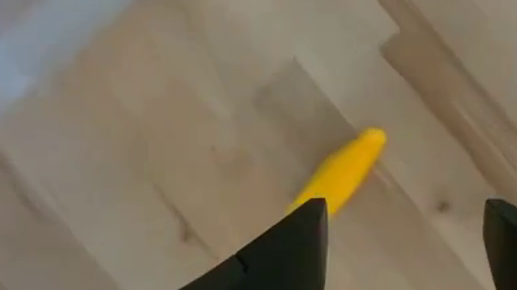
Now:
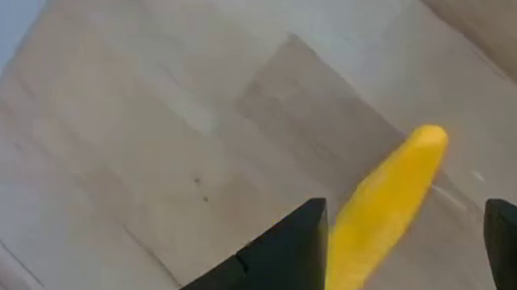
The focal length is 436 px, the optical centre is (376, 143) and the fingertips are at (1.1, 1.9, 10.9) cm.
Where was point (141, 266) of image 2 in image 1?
[162, 217]
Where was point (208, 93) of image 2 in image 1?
[231, 91]
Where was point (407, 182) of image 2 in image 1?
[356, 162]
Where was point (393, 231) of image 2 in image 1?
[344, 194]
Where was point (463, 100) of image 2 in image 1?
[396, 114]
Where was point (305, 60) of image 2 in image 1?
[301, 76]
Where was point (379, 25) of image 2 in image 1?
[350, 61]
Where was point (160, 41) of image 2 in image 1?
[201, 51]
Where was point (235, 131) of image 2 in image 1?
[247, 119]
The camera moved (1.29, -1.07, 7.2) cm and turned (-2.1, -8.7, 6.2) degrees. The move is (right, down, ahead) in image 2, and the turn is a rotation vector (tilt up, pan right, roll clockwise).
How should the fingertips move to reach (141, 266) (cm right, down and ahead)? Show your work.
In image 1: (162, 217)
Lens distortion: small
Corrected for the turn = (162, 217) rotated by (2.1, 8.7, -6.2) degrees = (248, 215)
Parallax in x = 248 - 141 = 107 px
Pixels from centre = 248 - 376 = -128 px
Depth = (focal length * move right - pixels from centre * move ahead) / parallax = (436 * 1.29 - (-128) * 7.2) / 107 = (562.44 - (-921.6)) / 107 = 1484.04 / 107 = 13.9 cm
Right of the camera = (x - centre x) * depth / focal length = (141 - 376) * 13.9 / 436 = -7.5 cm
Down from the camera = (y - centre y) * depth / focal length = (266 - 143) * 13.9 / 436 = 3.9 cm
Offset = (right, down, depth) - fingertips = (-7.5, 3.9, 13.9) - (1.1, 1.9, 10.9) = (-8.6, 2.0, 3.0) cm
Between the fingers? no
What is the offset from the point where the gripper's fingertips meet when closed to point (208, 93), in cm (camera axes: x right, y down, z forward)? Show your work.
In image 1: (231, 91)
Lens distortion: small
Corrected for the turn = (231, 91) rotated by (2.1, 8.7, -6.2) degrees = (296, 89)
Parallax in x = 296 - 208 = 88 px
Pixels from centre = 296 - 376 = -80 px
Depth = (focal length * move right - pixels from centre * move ahead) / parallax = (436 * 1.29 - (-80) * 7.2) / 88 = (562.44 - (-576)) / 88 = 1138.44 / 88 = 12.9 cm
Right of the camera = (x - centre x) * depth / focal length = (208 - 376) * 12.9 / 436 = -5.0 cm
Down from the camera = (y - centre y) * depth / focal length = (93 - 143) * 12.9 / 436 = -1.5 cm
Offset = (right, down, depth) - fingertips = (-5.0, -1.5, 12.9) - (1.1, 1.9, 10.9) = (-6.1, -3.4, 2.0) cm
Between the fingers? no
